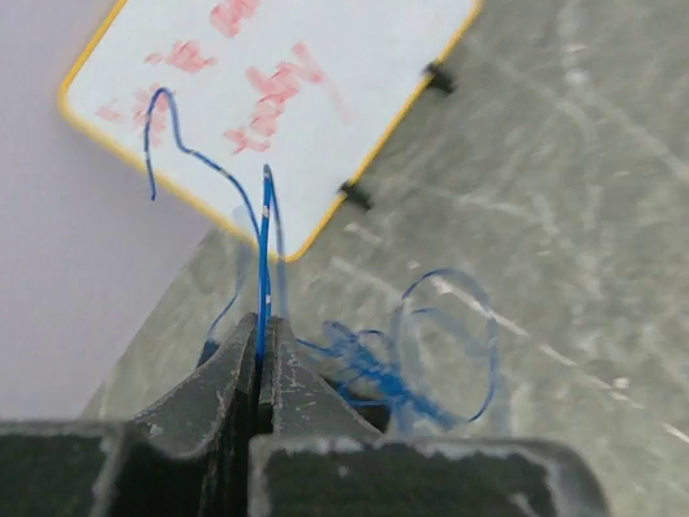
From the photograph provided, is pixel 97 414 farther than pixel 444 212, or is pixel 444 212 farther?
pixel 97 414

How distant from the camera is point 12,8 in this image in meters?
0.429

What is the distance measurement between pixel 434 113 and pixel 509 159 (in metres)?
0.099

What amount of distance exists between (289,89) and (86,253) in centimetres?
27.8

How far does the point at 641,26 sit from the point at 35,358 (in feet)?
2.307

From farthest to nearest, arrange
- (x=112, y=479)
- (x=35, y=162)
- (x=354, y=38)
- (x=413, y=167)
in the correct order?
1. (x=413, y=167)
2. (x=354, y=38)
3. (x=35, y=162)
4. (x=112, y=479)

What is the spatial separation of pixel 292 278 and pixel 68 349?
0.279 meters

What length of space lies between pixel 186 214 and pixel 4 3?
28.8 centimetres

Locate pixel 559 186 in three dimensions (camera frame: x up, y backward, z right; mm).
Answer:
(64, -525, 191)

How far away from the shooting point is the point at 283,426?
78mm

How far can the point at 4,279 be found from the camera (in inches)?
20.91

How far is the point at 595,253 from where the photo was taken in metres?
0.494

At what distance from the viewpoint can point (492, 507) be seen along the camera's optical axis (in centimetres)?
3.3

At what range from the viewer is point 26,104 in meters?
0.470

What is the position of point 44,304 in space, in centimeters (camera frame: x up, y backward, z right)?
(-4.9, -57.8, -32.4)

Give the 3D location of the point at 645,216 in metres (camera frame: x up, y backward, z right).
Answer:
(0.034, -0.488, 0.247)

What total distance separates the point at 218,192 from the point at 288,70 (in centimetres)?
13.5

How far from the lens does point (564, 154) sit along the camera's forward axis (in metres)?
0.533

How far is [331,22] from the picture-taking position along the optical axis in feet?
1.785

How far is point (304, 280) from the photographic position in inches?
23.70

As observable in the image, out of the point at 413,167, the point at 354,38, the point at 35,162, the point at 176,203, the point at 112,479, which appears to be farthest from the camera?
the point at 176,203

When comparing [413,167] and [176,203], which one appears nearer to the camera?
[413,167]

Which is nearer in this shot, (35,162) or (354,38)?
(35,162)
